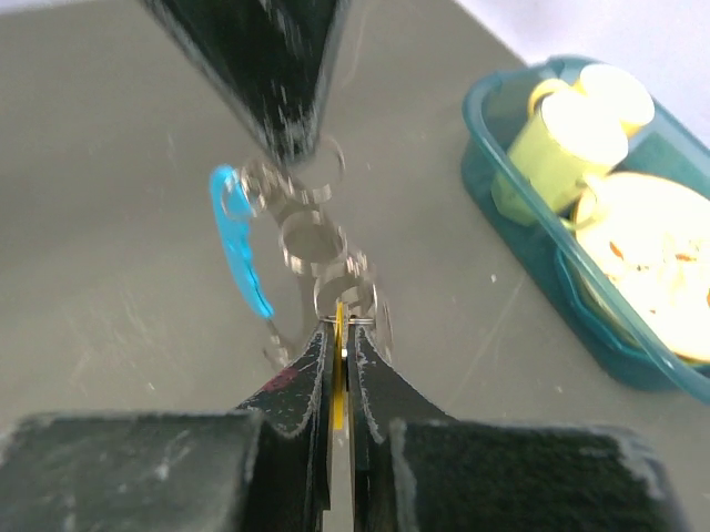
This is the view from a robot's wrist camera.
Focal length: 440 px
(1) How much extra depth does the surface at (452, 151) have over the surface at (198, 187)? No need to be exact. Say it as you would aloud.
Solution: ninety-four millimetres
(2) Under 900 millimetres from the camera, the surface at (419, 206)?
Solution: yep
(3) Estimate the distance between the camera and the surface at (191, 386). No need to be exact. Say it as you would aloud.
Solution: three hundred twelve millimetres
